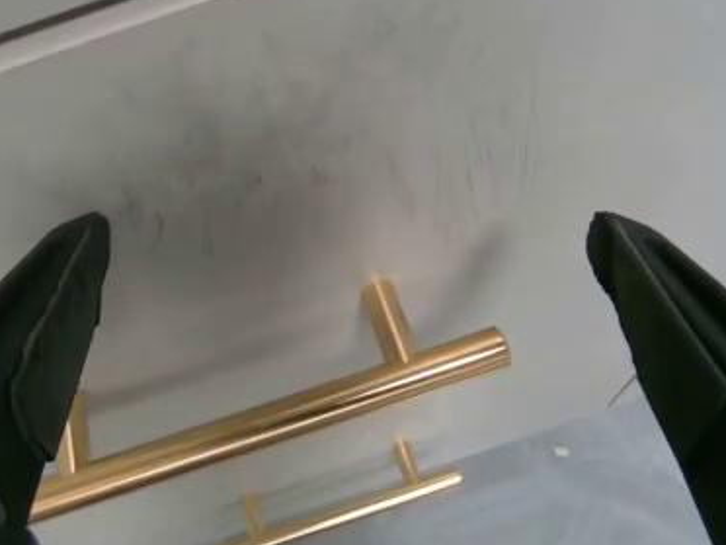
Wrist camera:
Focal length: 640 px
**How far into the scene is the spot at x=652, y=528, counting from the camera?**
57.7 cm.

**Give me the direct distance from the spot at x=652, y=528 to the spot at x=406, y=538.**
21.1 cm.

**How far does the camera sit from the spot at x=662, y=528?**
57.7 cm.

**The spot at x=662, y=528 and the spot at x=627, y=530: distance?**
2.9 cm.

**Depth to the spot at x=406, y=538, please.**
59.2 cm.

